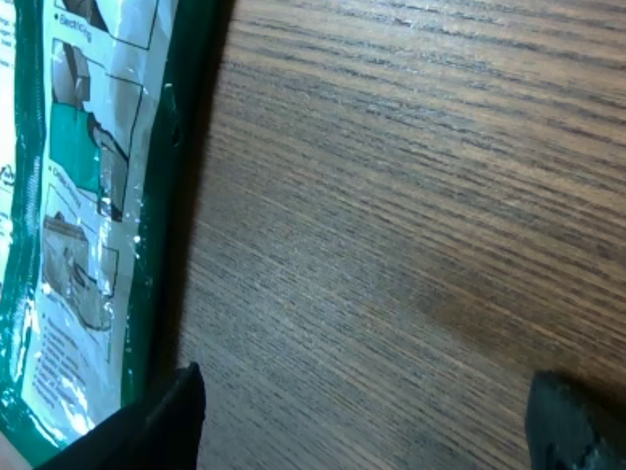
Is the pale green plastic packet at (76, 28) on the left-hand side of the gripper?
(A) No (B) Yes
B

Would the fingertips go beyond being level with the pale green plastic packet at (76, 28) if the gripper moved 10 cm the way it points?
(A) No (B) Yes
B

